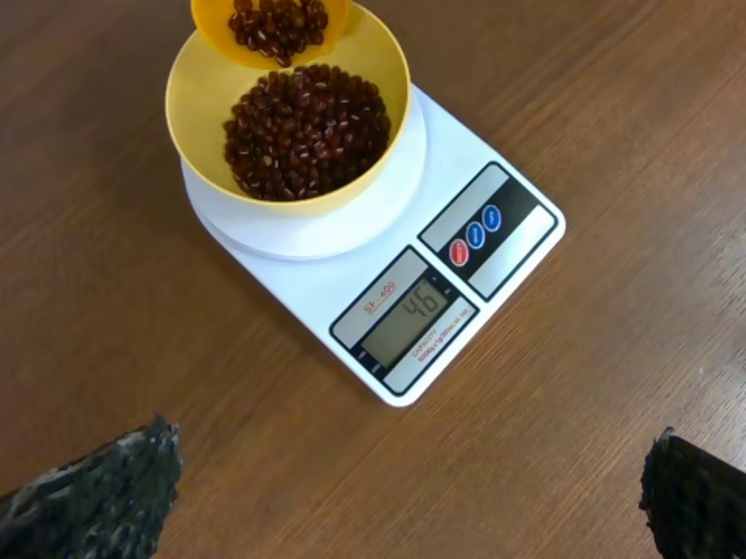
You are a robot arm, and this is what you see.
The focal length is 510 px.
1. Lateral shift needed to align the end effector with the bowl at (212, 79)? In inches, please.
4.4 inches left, approximately.
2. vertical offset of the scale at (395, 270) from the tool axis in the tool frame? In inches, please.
You'd move 2.0 inches down.
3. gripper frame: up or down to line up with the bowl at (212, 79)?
The gripper should go up.
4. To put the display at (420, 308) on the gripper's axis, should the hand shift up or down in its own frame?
Move down.
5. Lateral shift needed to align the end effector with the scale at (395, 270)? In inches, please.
0.5 inches left, approximately.
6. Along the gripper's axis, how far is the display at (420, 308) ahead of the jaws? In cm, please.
18.0 centimeters ahead.
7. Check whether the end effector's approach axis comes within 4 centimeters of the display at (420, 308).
No
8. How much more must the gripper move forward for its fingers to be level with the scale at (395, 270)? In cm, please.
Estimated 19.1 centimeters.
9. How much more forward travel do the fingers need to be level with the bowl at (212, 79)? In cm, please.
Approx. 21.9 centimeters.
